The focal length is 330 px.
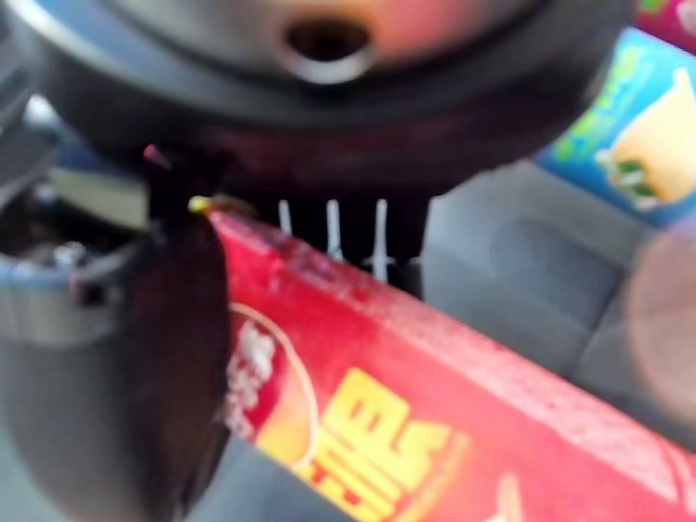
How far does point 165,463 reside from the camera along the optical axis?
68mm

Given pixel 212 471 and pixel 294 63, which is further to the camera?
pixel 212 471

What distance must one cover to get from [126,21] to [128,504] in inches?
3.26

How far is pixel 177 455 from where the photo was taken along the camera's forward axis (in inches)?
2.78

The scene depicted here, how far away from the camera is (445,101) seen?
0.157 ft

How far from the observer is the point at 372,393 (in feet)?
0.263

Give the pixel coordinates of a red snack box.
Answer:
(457, 404)

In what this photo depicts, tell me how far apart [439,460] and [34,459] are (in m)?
0.083

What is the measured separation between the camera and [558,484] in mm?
72

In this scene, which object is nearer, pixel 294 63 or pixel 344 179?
pixel 294 63

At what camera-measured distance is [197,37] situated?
0.042m

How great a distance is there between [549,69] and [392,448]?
81mm

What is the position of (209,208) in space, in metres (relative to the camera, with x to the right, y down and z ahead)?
(-0.038, -0.018, 0.091)

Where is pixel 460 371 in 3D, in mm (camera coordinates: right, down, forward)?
(26, 23, 76)

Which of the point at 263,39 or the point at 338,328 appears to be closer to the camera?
the point at 263,39

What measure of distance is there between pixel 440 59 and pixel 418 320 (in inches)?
2.18

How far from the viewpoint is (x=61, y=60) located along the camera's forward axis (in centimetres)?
4.3

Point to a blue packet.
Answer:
[631, 143]

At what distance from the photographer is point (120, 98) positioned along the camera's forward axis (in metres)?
0.046
